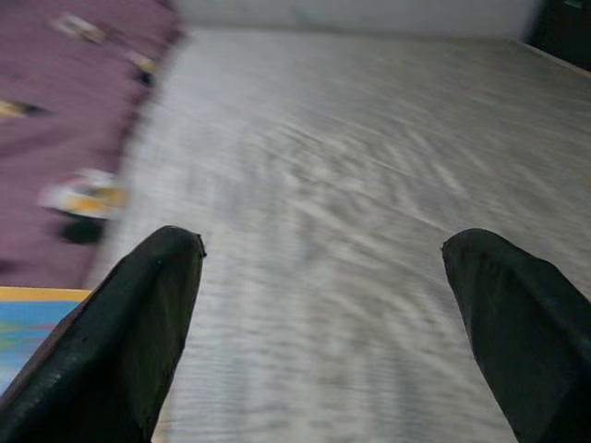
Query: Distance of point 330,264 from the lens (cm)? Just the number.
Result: 43.0
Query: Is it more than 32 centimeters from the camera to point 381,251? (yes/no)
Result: Yes
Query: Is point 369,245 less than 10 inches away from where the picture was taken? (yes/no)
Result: No
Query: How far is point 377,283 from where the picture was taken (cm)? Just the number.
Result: 41.2
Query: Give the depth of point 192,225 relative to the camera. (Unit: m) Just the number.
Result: 0.467
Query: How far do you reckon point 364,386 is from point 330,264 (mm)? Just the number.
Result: 144
